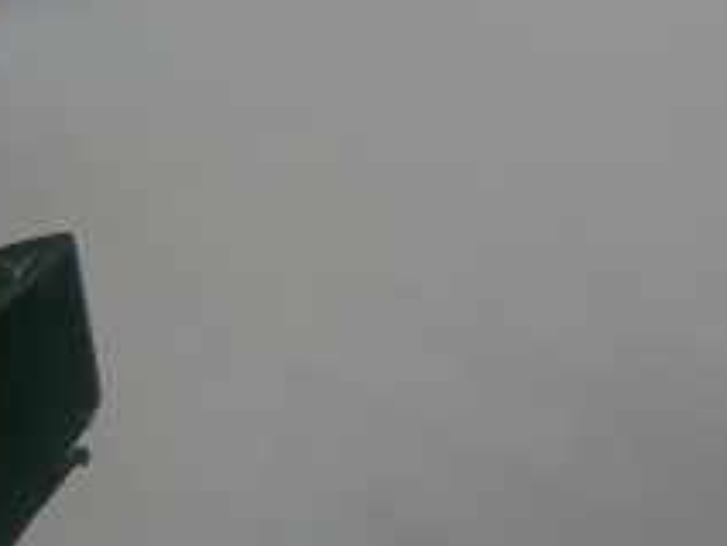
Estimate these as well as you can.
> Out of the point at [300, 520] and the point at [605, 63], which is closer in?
point at [300, 520]
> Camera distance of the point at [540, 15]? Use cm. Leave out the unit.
32.8
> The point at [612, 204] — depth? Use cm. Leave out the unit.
22.8
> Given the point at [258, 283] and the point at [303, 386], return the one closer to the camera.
point at [303, 386]
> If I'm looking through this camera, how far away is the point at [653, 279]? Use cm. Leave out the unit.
20.2
